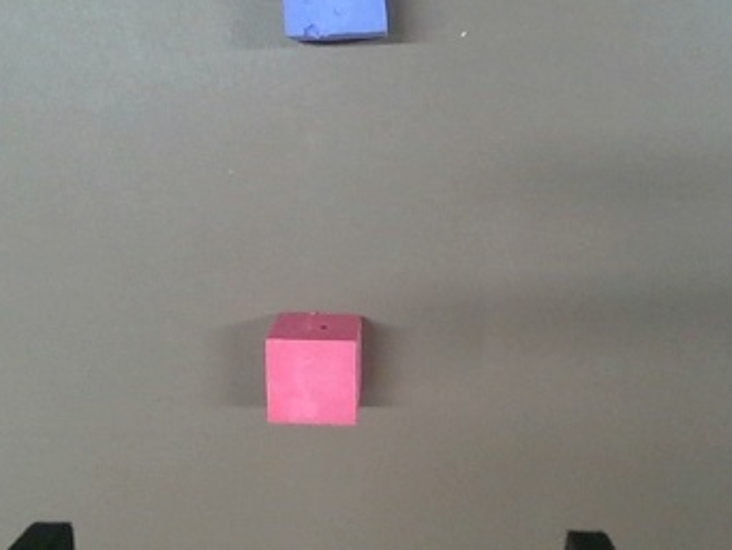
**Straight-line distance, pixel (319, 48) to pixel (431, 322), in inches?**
8.1 inches

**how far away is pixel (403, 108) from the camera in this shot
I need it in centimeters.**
56.2 centimeters

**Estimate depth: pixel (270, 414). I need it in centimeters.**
55.6 centimeters

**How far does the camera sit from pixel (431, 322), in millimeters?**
597 millimeters

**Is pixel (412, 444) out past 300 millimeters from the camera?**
Yes

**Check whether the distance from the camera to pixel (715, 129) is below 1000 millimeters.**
Yes

